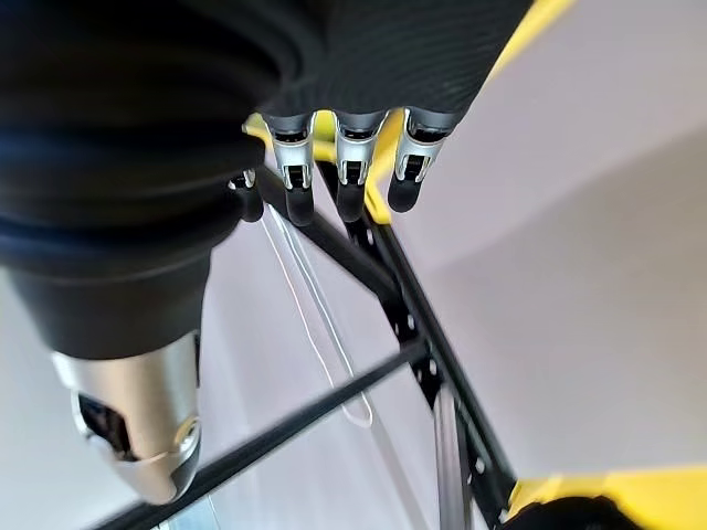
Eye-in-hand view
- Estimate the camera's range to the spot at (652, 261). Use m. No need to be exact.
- Estimated at 0.55 meters.
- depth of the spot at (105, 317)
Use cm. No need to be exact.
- The depth is 6 centimeters.
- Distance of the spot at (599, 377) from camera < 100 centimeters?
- yes
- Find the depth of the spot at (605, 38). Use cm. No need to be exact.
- That's 56 centimeters.
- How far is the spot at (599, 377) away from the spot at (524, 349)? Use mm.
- ~123 millimeters
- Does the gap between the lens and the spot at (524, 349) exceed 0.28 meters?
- yes
